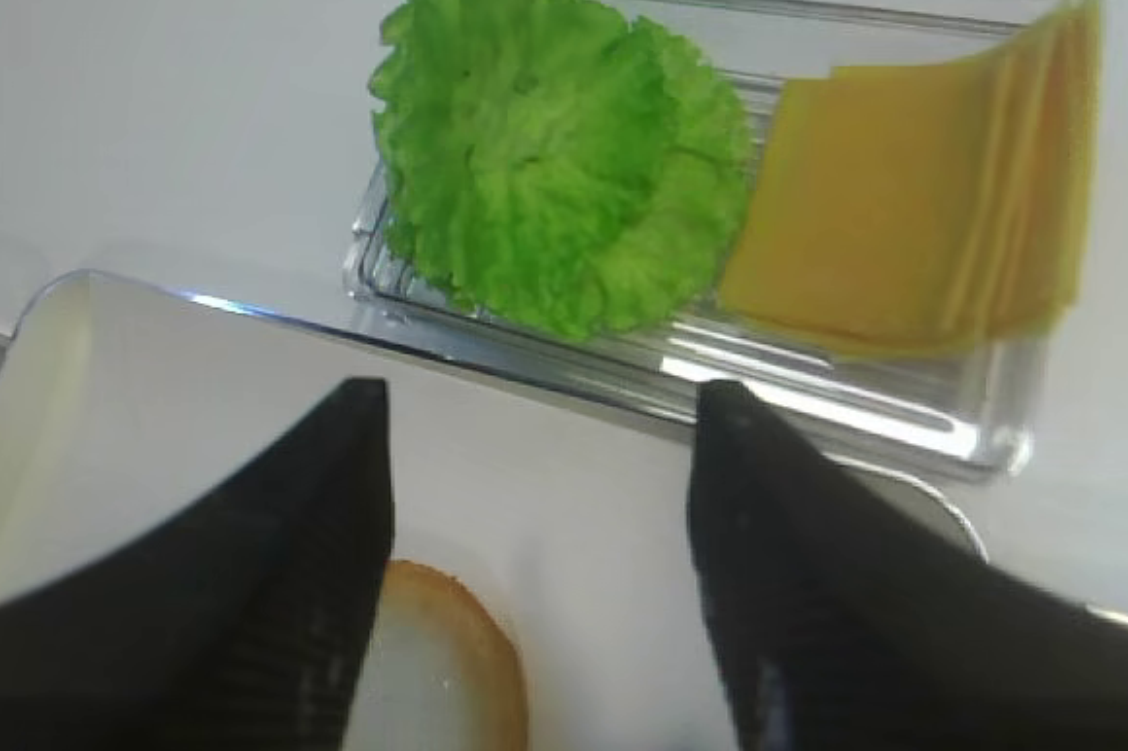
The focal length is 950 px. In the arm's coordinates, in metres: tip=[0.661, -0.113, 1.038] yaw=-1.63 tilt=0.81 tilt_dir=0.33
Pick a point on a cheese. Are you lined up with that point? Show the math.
Cheese: at (909, 207)
Where the gripper would land if lowered vertically: (772, 569)
Error right in the image ~ 0.051 m
Error up in the image ~ 0.095 m
Image right, in the arm's axes = (cos(yaw), sin(yaw)) = (cos(-1.63), sin(-1.63)) = (-0.059, -0.998)
Image up, in the arm's axes = (-sin(yaw), cos(yaw)) = (0.998, -0.059)
Move = error right * image right + error up * image up = 0.051 * (-0.059, -0.998) + 0.095 * (0.998, -0.059) = (0.092, -0.057) m
Goal = tip + move = (0.661, -0.113) + (0.092, -0.057) = (0.753, -0.170) m
Length of the move = sqrt(0.092**2 + (-0.057)**2) = 0.108 m
Lined up (within 0.02 m)? 0.108 >= 0.02, so no
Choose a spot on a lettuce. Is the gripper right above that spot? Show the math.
Lettuce: at (559, 168)
Where the gripper would land if lowered vertically: (772, 569)
Error right in the image ~ -0.053 m
Error up in the image ~ 0.125 m
Image right, in the arm's axes = (cos(yaw), sin(yaw)) = (cos(-1.63), sin(-1.63)) = (-0.059, -0.998)
Image up, in the arm's axes = (-sin(yaw), cos(yaw)) = (0.998, -0.059)
Move = error right * image right + error up * image up = -0.053 * (-0.059, -0.998) + 0.125 * (0.998, -0.059) = (0.128, 0.046) m
Goal = tip + move = (0.661, -0.113) + (0.128, 0.046) = (0.789, -0.067) m
Length of the move = sqrt(0.128**2 + 0.046**2) = 0.136 m
Lined up (within 0.02 m)? 0.136 >= 0.02, so no
